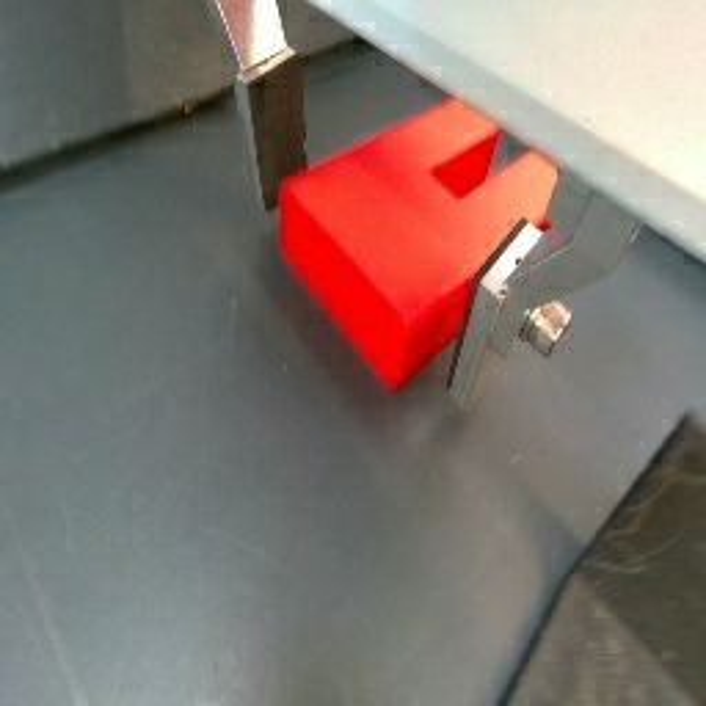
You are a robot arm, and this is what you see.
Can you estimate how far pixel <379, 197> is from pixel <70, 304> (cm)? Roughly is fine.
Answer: The distance separating pixel <70, 304> and pixel <379, 197> is roughly 11 centimetres.
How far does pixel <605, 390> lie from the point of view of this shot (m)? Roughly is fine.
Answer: Pixel <605, 390> sits 0.15 metres from the camera.
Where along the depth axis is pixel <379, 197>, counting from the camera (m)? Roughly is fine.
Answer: The depth of pixel <379, 197> is 0.15 metres.
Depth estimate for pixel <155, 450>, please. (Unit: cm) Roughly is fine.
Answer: The distance from the camera to pixel <155, 450> is 12 centimetres.
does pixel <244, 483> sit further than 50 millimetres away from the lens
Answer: yes
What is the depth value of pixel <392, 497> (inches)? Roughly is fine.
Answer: The distance from the camera to pixel <392, 497> is 5 inches.
